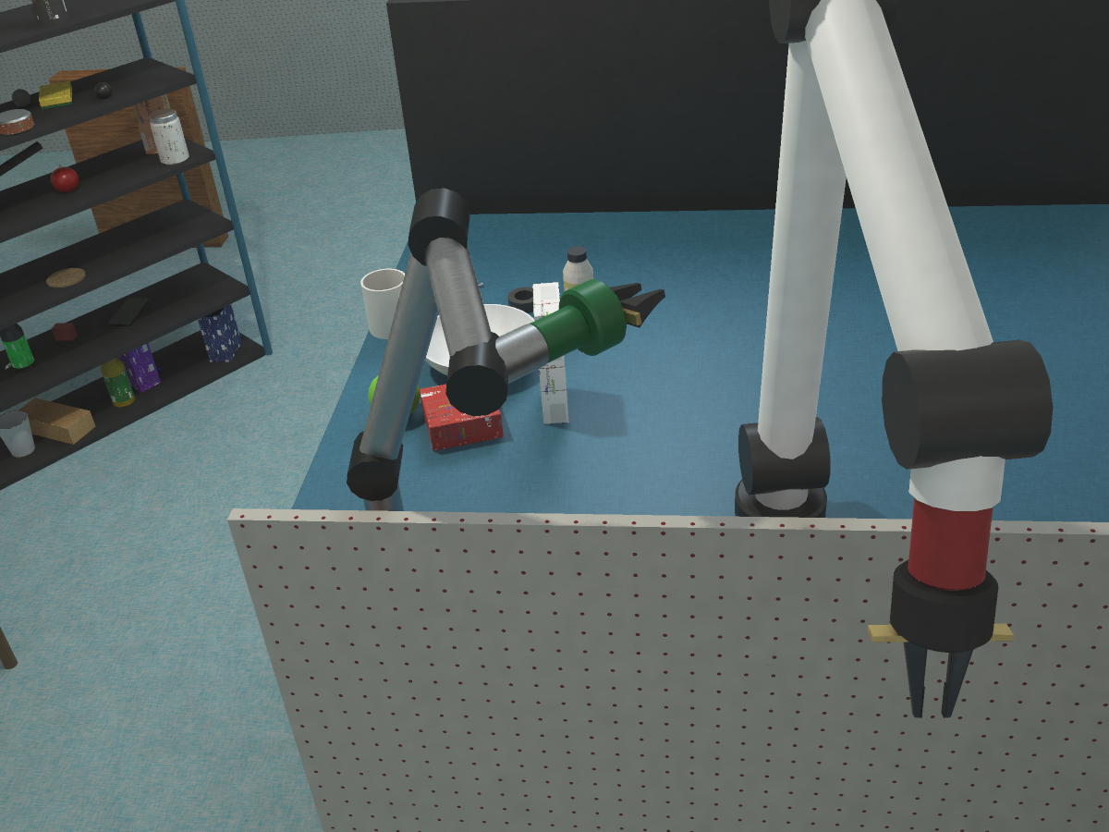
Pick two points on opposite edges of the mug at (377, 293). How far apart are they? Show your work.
Actual size ≈ 10.0 cm
Edge pixels: (369, 327), (384, 269)
Size in the image = sqrt((384 - 369)^2 + (327 - 269)^2) = 60 px
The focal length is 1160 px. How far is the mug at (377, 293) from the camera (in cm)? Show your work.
Distance from the camera = focal length * actual size / size in the image = 1160 * 10.0 / 60 = 193.3 cm
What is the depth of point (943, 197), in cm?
89.6
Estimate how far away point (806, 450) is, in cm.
136.0
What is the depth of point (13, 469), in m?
3.06
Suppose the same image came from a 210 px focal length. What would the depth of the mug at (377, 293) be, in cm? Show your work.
Distance from the camera = focal length * actual size / size in the image = 210 * 10.0 / 60 = 35.0 cm
